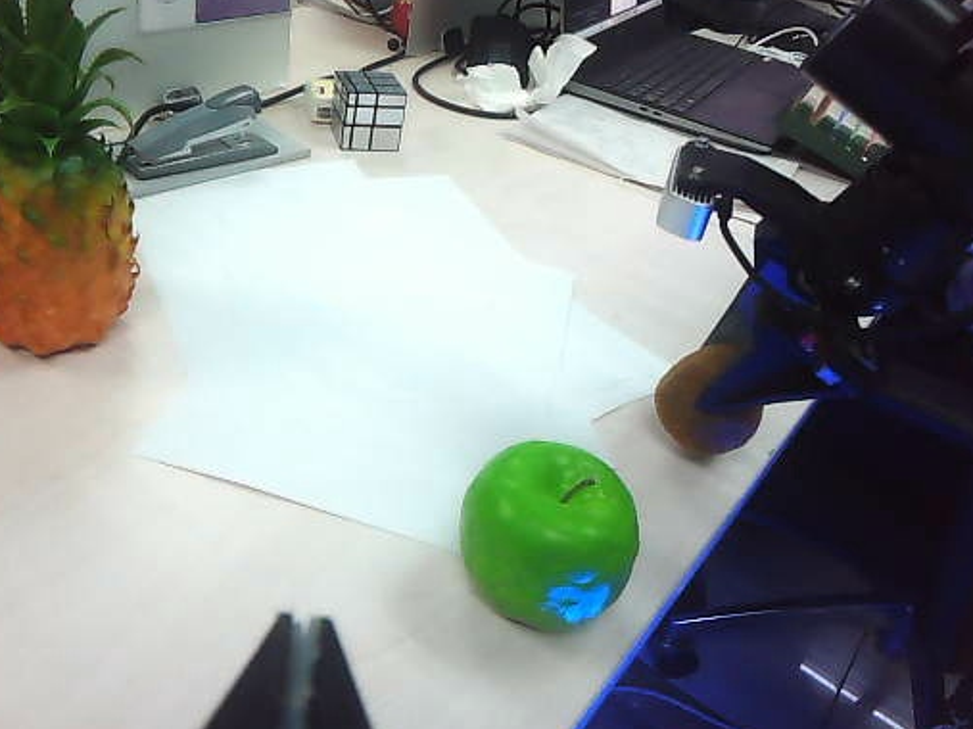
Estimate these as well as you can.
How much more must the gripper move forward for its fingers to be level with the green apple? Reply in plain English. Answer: The forward distance from the fingertips along the gripper's pointing direction to the green apple is 21.3 centimetres.
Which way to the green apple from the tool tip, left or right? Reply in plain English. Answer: Horizontally, the green apple is offset from the gripper to the right.
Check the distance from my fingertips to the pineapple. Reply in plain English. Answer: The gap from the gripper tips to the pineapple is around 41.3 centimetres.
